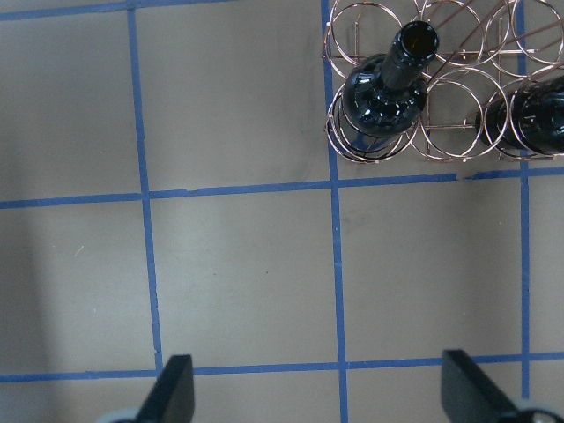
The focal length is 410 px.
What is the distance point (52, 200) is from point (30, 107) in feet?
0.400

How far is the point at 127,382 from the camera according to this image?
1.806ft

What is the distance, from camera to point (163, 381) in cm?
12.4

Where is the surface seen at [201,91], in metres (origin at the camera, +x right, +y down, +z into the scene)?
(-0.109, -0.149, 0.514)

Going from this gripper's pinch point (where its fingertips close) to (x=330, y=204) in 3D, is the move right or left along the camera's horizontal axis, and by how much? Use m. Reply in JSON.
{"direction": "right", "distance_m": 0.045}

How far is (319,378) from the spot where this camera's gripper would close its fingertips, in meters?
0.415

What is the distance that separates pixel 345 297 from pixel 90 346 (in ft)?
1.148

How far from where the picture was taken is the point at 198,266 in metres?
0.533

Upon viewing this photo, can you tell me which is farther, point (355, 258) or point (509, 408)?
point (355, 258)

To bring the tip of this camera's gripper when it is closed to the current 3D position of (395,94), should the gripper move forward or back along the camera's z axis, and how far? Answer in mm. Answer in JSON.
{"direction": "forward", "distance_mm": 165}

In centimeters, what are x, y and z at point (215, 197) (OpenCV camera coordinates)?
(-9.3, -1.4, 52.4)

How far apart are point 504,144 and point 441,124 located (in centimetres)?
8.4

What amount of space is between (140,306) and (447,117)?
0.463m

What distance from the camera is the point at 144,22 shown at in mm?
508

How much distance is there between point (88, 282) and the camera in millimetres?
540

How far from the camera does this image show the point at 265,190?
0.522 m

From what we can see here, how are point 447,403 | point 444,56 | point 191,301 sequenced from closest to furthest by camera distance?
1. point 447,403
2. point 444,56
3. point 191,301

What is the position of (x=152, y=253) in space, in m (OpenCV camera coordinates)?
(-0.176, 0.058, 0.534)

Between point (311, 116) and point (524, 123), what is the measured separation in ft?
0.772

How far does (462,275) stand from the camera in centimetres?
52.1

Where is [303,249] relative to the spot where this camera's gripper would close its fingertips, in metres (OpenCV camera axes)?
(0.010, -0.007, 0.366)

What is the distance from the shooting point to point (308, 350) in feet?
1.762

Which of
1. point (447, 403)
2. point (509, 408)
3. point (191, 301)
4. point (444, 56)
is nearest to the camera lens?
point (509, 408)

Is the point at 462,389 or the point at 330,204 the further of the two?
the point at 330,204

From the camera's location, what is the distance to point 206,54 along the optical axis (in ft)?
1.671

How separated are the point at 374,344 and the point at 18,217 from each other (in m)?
0.499

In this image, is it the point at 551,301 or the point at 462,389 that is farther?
the point at 551,301
